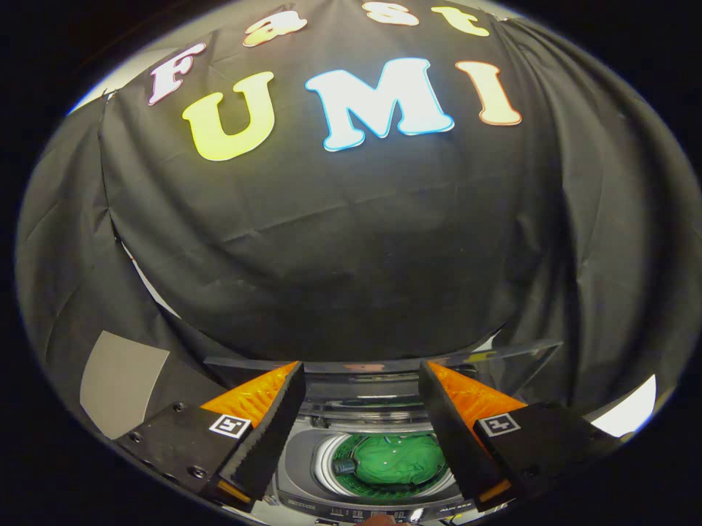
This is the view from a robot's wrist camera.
* **the spot at (365, 181) depth estimate:** 62.9 cm
* **the spot at (170, 305) rearward offset from the spot at (325, 448):** 49.1 cm
* **depth of the spot at (172, 237):** 69.1 cm
* **the spot at (393, 202) camera distance:** 65.5 cm
* **distance from camera to the creased black cloth wall at (360, 241):** 71.9 cm
* **the spot at (303, 440) distance from viewpoint:** 29.5 cm
